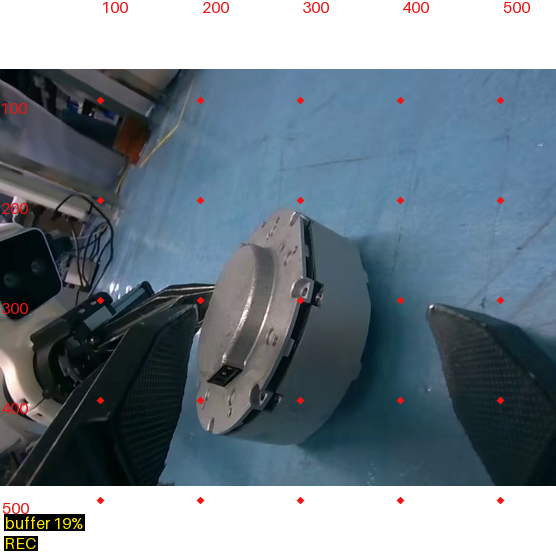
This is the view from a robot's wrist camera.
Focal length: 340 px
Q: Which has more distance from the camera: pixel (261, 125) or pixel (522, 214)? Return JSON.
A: {"answer": "pixel (261, 125)"}
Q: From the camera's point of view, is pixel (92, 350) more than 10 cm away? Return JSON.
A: {"answer": true}
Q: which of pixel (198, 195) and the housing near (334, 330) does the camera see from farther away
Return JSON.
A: {"answer": "pixel (198, 195)"}
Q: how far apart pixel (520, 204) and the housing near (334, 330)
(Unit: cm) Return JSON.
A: {"answer_cm": 6.7}
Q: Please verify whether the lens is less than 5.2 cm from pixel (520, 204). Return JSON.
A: {"answer": false}
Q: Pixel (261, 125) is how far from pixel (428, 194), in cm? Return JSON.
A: {"answer_cm": 21.1}
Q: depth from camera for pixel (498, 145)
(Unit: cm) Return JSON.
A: {"answer_cm": 11.4}
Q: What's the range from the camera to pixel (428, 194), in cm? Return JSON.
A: {"answer_cm": 13.1}
